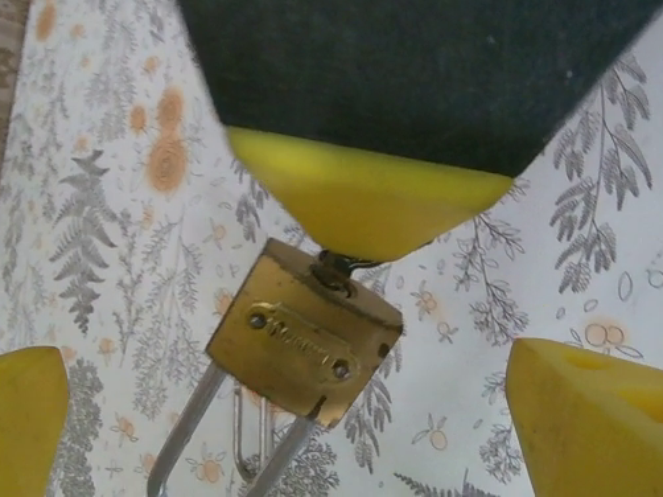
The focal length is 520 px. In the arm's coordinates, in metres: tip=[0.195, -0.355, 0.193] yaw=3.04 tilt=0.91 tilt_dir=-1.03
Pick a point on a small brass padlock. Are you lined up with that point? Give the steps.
Small brass padlock: pixel (304, 337)
Spot straight below the gripper: (283, 368)
Error right in the image ≈ 0.004 m
Error up in the image ≈ 0.005 m
Image right, in the arm's axes = (cos(yaw), sin(yaw)) = (cos(3.04), sin(3.04)) = (-0.995, 0.101)
Image up, in the arm's axes = (-sin(yaw), cos(yaw)) = (-0.101, -0.995)
Move = error right · image right + error up · image up = 0.004 · (-0.995, 0.101) + 0.005 · (-0.101, -0.995) = (-0.004, -0.005) m
New position = tip + move = (0.195, -0.355) + (-0.004, -0.005) = (0.191, -0.360) m
Distance to move = √((-0.004)² + (-0.005)²) = 0.006 m
Lined up (within 0.02 m)? 0.006 < 0.02, so yes
